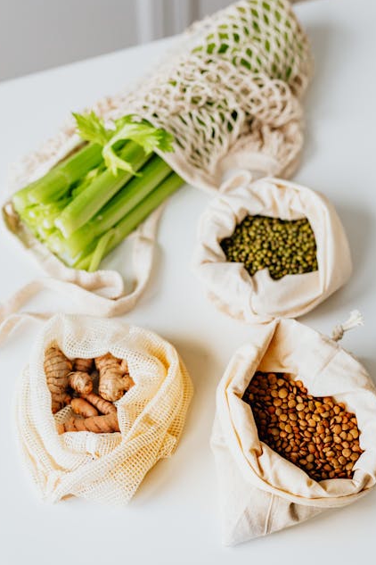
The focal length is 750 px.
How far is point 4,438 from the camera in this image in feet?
3.03

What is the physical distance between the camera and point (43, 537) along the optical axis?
2.78 feet

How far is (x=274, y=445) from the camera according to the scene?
2.79 feet

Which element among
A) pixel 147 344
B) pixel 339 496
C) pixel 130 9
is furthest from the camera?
pixel 130 9

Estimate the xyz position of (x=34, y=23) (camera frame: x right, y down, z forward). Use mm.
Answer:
(-388, -653, 1885)

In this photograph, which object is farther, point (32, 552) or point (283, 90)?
point (283, 90)

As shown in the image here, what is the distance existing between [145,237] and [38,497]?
0.41m

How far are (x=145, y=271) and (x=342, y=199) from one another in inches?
12.7

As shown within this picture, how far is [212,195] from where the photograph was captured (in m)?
1.15

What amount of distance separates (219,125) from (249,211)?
0.65 ft

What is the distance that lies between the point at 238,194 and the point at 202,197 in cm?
11

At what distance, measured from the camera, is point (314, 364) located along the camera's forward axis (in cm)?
88

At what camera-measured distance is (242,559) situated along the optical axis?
32.4 inches

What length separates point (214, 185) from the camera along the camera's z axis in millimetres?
1153

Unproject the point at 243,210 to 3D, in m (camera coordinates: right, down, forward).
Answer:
(0.08, -0.10, 1.05)

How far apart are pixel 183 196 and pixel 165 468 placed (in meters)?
0.45

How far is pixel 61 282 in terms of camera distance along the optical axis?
1.04 meters

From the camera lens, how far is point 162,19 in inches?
80.1

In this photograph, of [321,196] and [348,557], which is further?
[321,196]

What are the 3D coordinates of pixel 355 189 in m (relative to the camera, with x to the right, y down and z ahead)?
(0.26, -0.14, 1.14)

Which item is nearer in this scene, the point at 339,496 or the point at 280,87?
the point at 339,496

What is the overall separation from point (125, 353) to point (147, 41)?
1.38 metres

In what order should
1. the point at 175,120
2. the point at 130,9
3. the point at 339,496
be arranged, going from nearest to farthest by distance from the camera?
the point at 339,496
the point at 175,120
the point at 130,9
